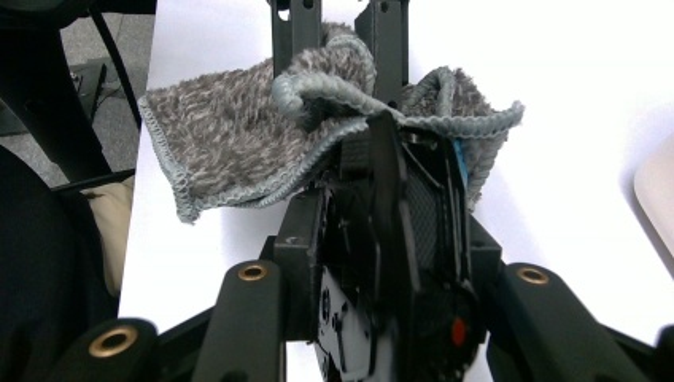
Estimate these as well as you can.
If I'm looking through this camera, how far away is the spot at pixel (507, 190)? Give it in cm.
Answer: Around 22.6 centimeters.
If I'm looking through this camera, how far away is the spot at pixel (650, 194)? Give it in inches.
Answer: Around 8.1 inches.
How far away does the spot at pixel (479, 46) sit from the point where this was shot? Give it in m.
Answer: Around 0.302 meters.
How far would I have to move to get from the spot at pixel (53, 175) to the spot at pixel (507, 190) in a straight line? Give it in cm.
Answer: Around 124.1 centimeters.
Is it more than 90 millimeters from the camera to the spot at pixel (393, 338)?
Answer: No.
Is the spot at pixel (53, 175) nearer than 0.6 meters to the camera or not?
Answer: No.
